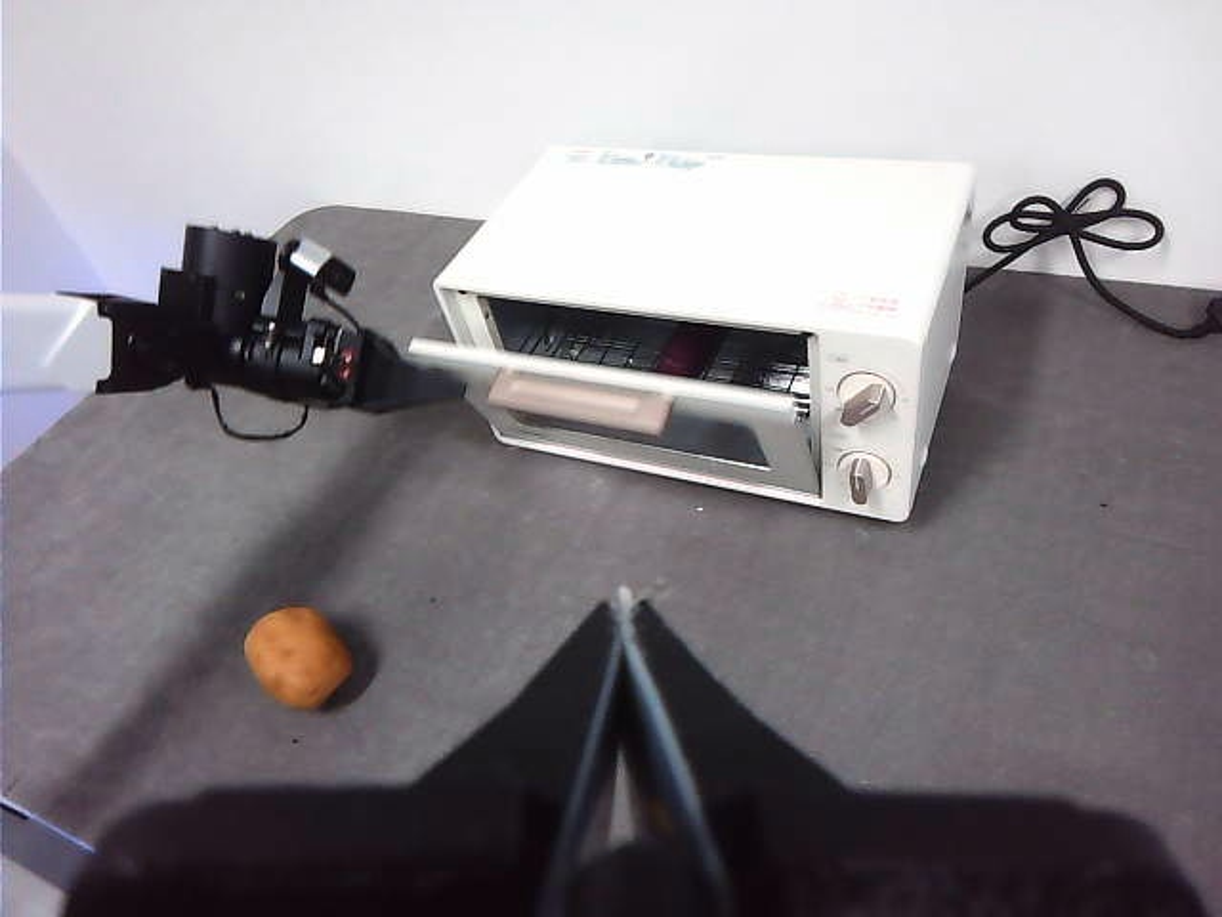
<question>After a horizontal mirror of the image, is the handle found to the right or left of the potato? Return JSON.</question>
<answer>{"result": "left"}</answer>
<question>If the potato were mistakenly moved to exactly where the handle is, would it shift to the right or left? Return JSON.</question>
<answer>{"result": "right"}</answer>
